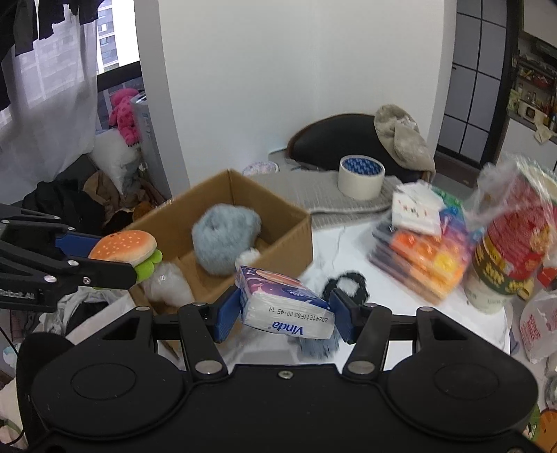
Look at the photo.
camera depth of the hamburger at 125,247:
156 millimeters
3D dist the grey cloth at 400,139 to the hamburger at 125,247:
774 millimeters
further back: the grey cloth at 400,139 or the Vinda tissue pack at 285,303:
the grey cloth
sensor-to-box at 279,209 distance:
319 millimeters
